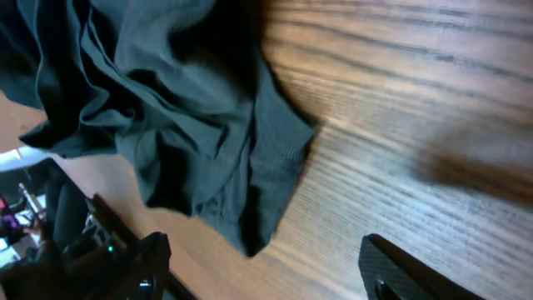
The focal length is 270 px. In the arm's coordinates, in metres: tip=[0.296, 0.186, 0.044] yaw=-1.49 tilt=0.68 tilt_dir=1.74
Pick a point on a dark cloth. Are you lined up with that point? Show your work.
Dark cloth: pixel (175, 84)
Where the gripper would land if lowered straight down: (336, 178)
Gap right in the picture ≈ -0.070 m
Gap up in the picture ≈ 0.042 m
Picture right, in the arm's axes = (cos(yaw), sin(yaw)) = (cos(-1.49), sin(-1.49)) = (0.081, -0.997)
Picture up, in the arm's axes = (-sin(yaw), cos(yaw)) = (0.997, 0.081)
Move = gap right × picture right + gap up × picture up = -0.070 × (0.081, -0.997) + 0.042 × (0.997, 0.081) = (0.036, 0.073) m
Goal = tip + move = (0.296, 0.186) + (0.036, 0.073) = (0.332, 0.259) m
Length of the move = √(0.036² + 0.073²) = 0.081 m
Lined up (within 0.02 m)? 0.081 ≥ 0.02, so no
